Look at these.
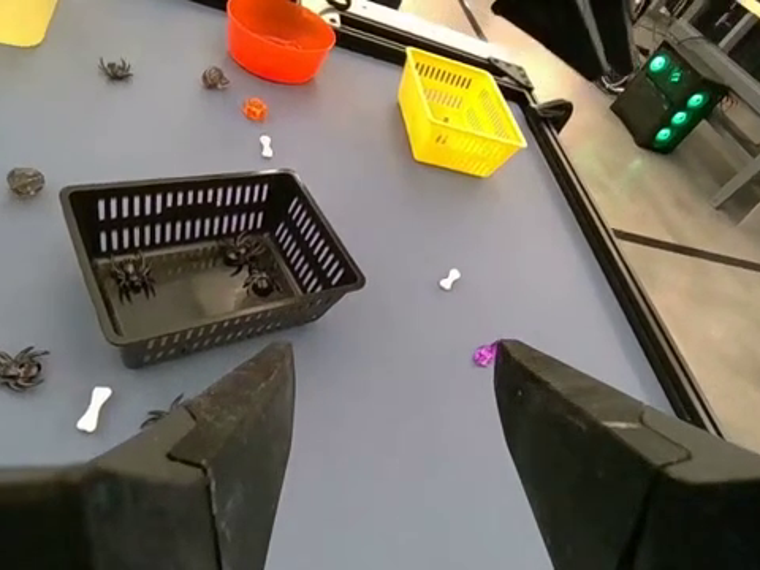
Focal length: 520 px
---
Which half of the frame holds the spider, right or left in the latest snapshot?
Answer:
left
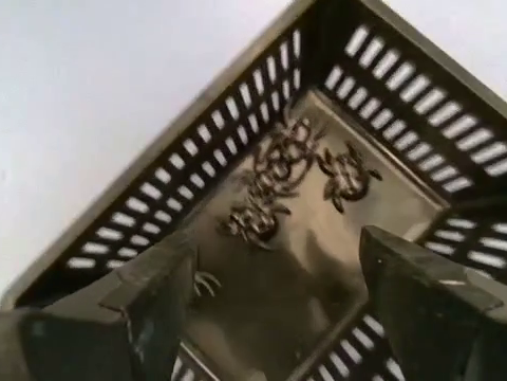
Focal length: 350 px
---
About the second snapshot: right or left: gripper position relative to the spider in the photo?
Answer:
left
